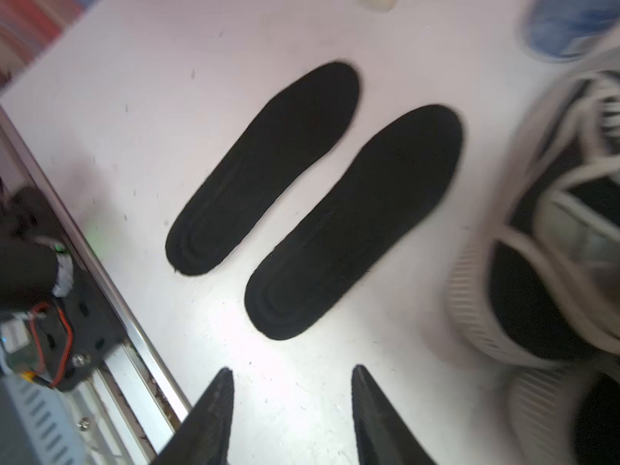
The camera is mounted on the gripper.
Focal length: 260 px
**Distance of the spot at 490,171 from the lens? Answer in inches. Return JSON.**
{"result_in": 9.2}

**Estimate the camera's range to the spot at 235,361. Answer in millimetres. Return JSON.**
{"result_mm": 219}

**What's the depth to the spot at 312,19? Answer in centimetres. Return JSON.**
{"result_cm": 28.0}

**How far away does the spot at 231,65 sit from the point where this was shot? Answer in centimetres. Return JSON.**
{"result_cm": 27.6}

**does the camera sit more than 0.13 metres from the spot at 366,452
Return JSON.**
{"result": false}

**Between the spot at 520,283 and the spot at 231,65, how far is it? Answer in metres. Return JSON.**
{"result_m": 0.308}

